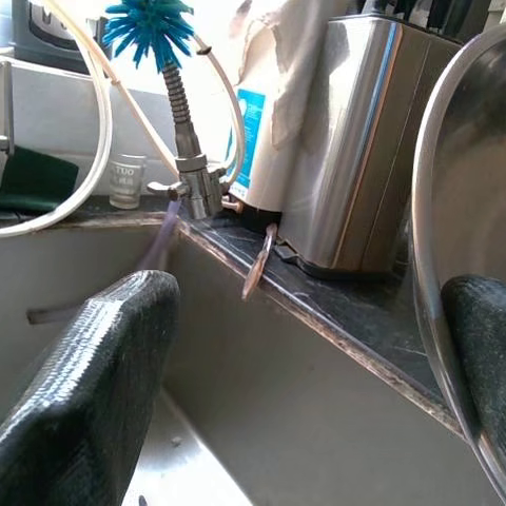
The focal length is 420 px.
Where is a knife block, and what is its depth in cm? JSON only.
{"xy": [353, 149], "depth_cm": 38.3}
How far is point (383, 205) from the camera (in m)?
0.413
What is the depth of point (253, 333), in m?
0.401
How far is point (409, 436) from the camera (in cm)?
29.0
